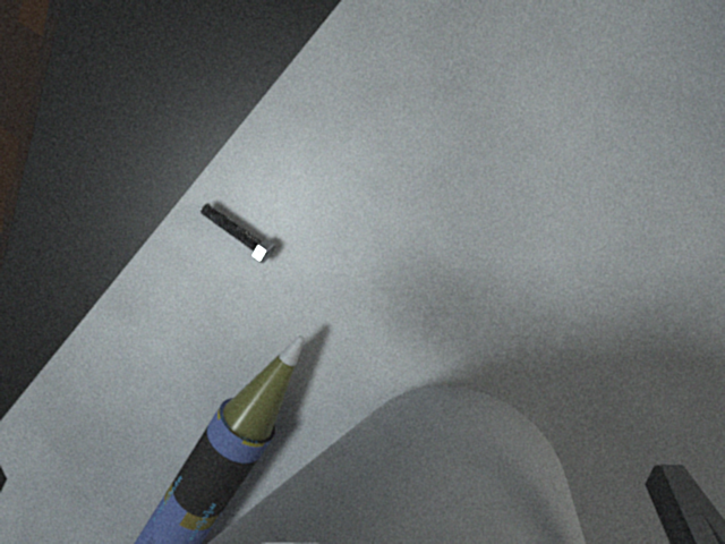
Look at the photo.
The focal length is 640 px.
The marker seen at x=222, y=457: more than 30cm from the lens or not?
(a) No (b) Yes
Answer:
a
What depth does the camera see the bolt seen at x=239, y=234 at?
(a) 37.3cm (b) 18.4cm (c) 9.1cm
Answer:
b
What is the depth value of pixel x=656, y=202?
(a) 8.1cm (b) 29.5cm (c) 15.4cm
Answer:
c
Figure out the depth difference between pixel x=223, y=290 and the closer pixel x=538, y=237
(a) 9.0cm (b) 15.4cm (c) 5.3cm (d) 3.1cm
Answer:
d
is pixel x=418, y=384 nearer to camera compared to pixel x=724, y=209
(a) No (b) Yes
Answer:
a
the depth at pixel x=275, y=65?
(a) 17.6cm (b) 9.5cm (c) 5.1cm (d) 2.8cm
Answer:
a
